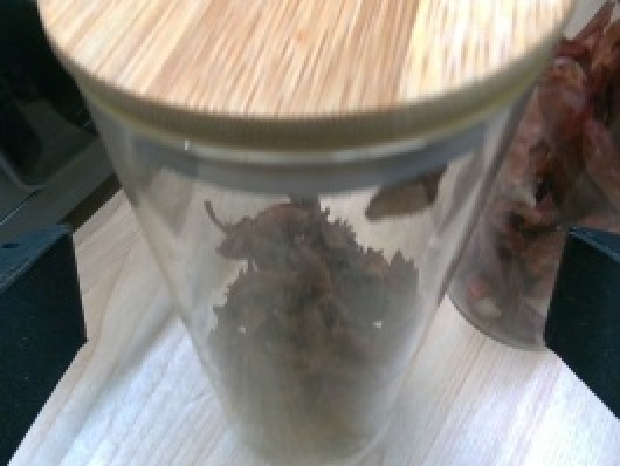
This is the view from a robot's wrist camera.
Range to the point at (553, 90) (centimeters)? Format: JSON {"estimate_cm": 12.2}
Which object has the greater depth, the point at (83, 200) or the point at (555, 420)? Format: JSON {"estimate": "point at (83, 200)"}
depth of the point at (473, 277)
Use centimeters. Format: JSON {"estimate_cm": 19.1}
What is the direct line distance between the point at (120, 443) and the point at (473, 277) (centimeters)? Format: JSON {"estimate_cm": 14.2}
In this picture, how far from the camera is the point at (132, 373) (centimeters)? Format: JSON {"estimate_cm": 19.2}
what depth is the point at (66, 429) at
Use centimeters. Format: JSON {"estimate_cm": 17.8}
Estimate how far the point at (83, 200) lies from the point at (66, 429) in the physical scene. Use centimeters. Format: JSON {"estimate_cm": 10.4}
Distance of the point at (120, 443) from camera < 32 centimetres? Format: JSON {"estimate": true}
